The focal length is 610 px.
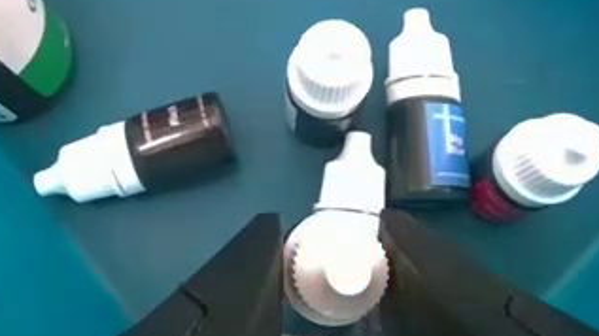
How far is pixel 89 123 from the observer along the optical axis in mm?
161

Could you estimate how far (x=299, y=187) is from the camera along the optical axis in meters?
0.158

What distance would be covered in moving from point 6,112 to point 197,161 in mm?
52

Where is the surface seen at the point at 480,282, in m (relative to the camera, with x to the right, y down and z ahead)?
(0.023, 0.014, 0.079)

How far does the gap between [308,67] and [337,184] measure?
0.033 m

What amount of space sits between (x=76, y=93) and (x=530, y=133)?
11.4cm

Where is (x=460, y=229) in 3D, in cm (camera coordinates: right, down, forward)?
(4.0, 1.5, 15.7)

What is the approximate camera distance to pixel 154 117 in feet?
0.471

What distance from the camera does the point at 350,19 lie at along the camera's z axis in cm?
16.9

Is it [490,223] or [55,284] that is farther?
[490,223]

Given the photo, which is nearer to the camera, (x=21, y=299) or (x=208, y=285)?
(x=208, y=285)

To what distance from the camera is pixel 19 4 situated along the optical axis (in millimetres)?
129

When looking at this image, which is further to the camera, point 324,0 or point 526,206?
point 324,0

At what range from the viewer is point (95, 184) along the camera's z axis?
144 mm

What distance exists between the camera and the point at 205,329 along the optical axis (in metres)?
0.066

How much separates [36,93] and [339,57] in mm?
80

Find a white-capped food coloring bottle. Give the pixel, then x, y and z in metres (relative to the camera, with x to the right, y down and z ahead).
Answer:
[335, 268], at (0.005, 0.015, 0.093)

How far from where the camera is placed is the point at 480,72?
166mm
